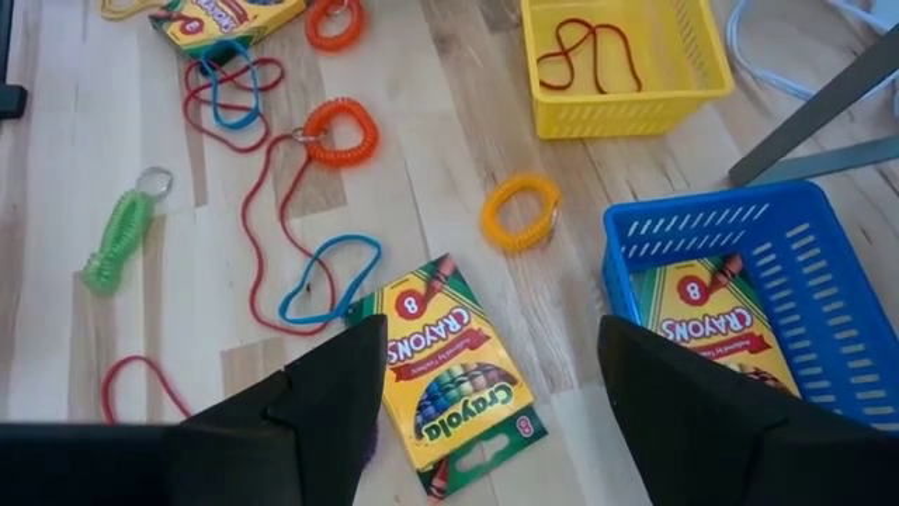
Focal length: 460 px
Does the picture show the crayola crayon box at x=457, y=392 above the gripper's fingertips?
No.
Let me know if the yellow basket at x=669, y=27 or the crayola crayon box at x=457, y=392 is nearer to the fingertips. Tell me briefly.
The crayola crayon box is the closer one.
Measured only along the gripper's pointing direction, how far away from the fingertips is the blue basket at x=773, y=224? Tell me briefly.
14.0 cm.
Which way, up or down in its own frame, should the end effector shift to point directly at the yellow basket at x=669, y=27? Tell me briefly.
Move up.
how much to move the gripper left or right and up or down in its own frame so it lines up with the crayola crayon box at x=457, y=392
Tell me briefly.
Move 0.6 cm to the left and 9.9 cm down.
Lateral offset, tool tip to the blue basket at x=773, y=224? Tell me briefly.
I'd say 16.5 cm to the right.
